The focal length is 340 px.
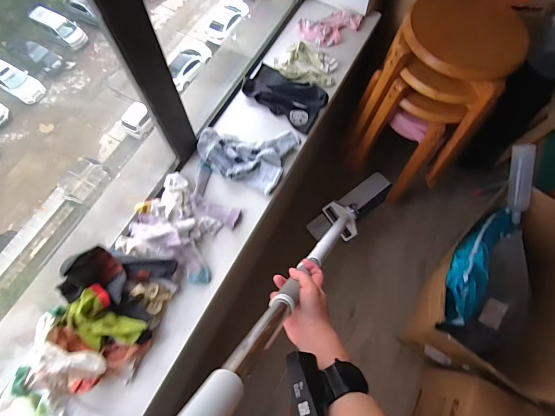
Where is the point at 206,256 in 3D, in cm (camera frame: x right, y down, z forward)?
(-16.2, 11.2, 76.7)

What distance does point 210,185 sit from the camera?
823mm

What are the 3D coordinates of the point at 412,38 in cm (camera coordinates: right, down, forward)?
(32.0, -40.3, 79.6)

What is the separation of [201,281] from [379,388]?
774 mm

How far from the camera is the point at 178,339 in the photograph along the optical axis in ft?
2.33

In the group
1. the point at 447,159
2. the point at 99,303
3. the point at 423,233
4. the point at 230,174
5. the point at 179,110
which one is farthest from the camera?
the point at 423,233

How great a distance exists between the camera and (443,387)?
94.4cm

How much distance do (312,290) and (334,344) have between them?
75 mm

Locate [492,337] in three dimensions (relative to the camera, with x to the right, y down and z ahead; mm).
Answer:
(624, 376, 975)

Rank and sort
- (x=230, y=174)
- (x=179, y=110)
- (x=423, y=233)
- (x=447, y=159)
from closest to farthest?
(x=179, y=110)
(x=230, y=174)
(x=447, y=159)
(x=423, y=233)

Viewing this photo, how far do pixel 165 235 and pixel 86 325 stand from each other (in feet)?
0.73

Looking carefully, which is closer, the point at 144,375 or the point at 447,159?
the point at 144,375

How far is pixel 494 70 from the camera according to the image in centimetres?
75.1

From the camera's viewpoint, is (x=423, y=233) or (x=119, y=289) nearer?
(x=119, y=289)

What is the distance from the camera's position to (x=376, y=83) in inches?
37.10

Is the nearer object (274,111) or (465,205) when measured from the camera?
(274,111)

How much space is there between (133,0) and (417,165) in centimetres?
85.9

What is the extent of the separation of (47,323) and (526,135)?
1562mm

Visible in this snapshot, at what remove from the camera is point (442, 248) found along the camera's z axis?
4.251 ft

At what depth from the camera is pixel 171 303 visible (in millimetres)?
719

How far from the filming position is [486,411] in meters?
0.79

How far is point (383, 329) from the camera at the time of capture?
1170 mm

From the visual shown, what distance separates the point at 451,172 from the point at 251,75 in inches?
37.54
